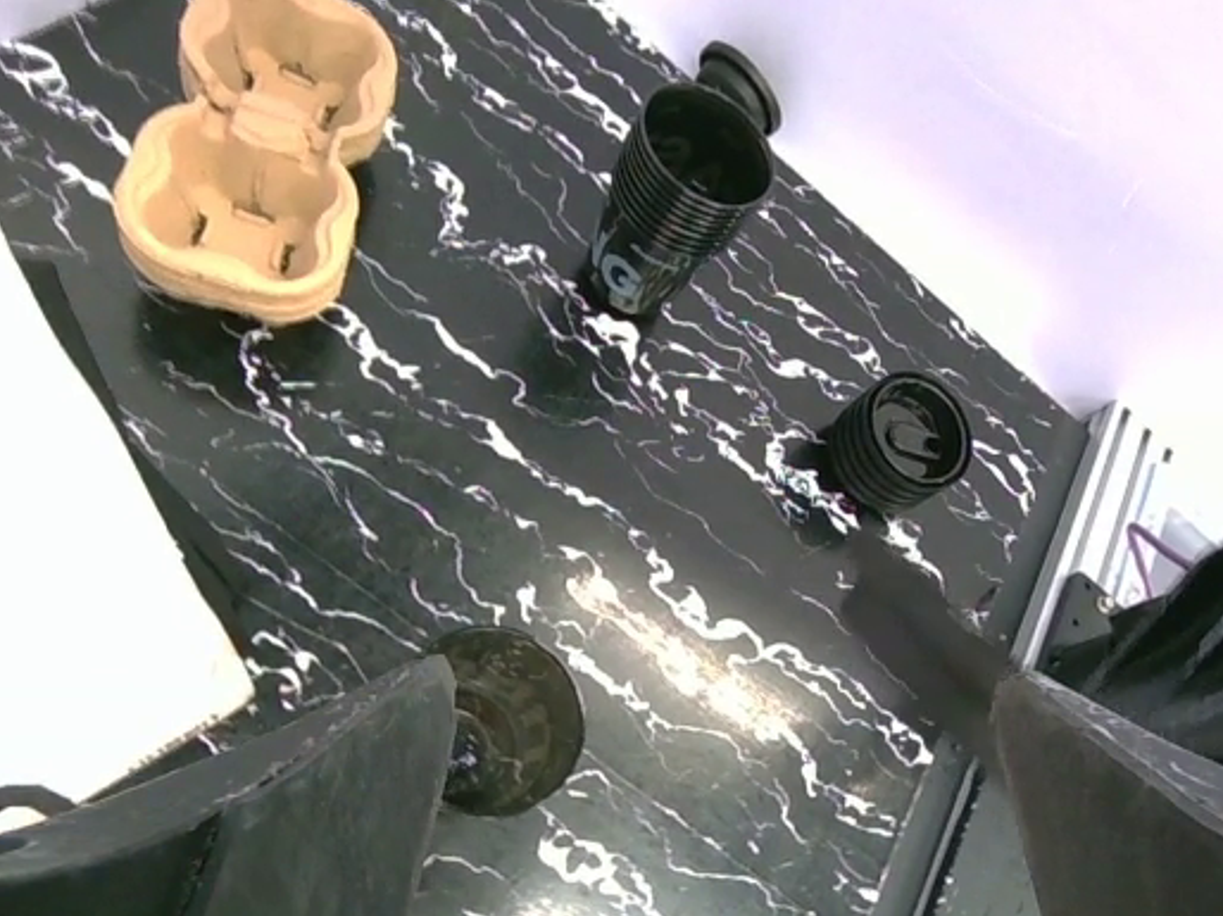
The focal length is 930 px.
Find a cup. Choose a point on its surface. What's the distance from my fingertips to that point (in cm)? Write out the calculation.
Where the fingertips would meet: at (729, 688), depth ≈ 14.9 cm
Cup: at (672, 184), depth ≈ 52.2 cm
Forward = object depth - fingertip depth = 52.2 - 14.9 = 37.3 cm
Right of the fingertips ≈ -3.7 cm
Down from the fingertips ≈ -23.6 cm
Distance = sqrt(forward^2 + right^2 + down^2) = sqrt(37.3^2 + (-3.7)^2 + (-23.6)^2) = 44.3 cm
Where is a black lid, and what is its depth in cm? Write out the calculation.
Location: (724, 65)
Edges: (703, 54), (781, 116)
Span in the image = sqrt((781 - 703)^2 + (116 - 54)^2) = 100 px
True span ≈ 8.3 cm
Distance = focal length * true span / span in the image = 930 * 8.3 / 100 = 77.2 cm
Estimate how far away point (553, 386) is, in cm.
60.3
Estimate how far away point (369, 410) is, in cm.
54.1
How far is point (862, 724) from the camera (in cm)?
62.8
